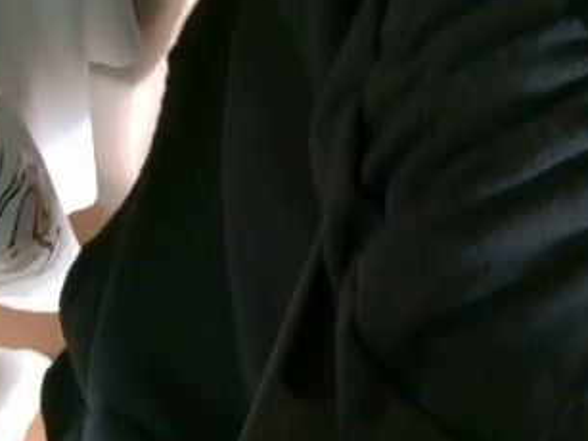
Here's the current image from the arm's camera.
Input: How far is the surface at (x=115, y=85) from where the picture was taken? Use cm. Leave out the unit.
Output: 64.2
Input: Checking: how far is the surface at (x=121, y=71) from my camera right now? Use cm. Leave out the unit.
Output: 61.8
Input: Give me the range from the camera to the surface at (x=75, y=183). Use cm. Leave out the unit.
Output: 73.2
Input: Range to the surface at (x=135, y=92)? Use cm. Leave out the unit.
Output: 66.5
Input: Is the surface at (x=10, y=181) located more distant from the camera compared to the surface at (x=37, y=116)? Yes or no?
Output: No
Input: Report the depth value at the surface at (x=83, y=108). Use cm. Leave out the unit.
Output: 58.6
